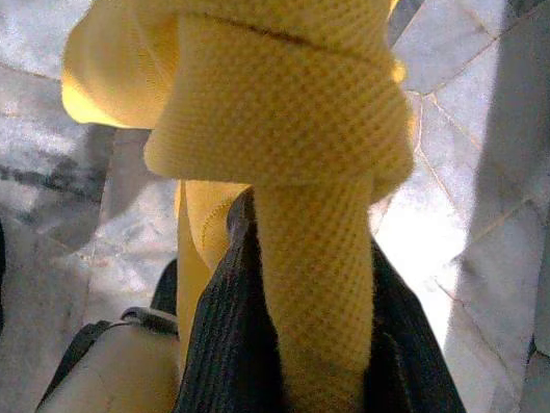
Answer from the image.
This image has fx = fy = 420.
Query: How far from the camera would you say the spot at pixel 1,376 is? Reply in plain English.
Result: The spot at pixel 1,376 sits 23.8 inches from the camera.
Query: How far from the camera would you say the spot at pixel 137,255 is? Reply in plain English.
Result: The spot at pixel 137,255 sits 25.0 inches from the camera.
Query: How far from the camera would you say the spot at pixel 123,246 is? Reply in plain English.
Result: The spot at pixel 123,246 sits 24.9 inches from the camera.
